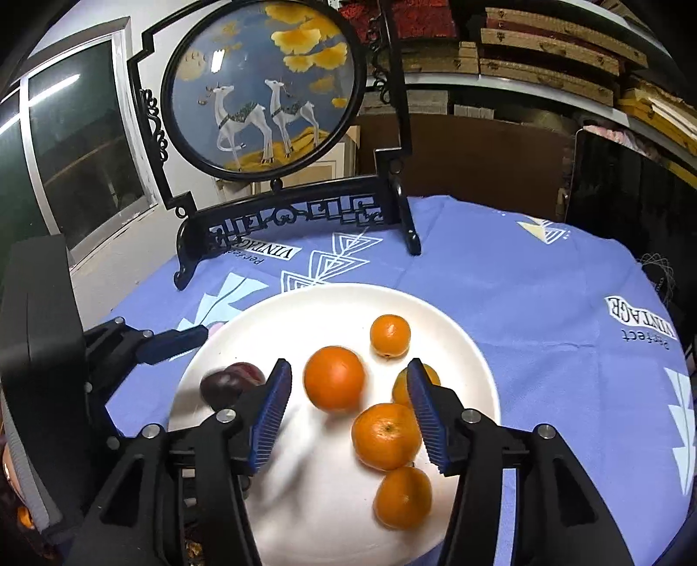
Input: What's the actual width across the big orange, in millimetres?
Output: 39 mm
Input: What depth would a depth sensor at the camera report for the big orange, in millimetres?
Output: 154 mm
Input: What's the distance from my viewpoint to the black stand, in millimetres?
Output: 267 mm
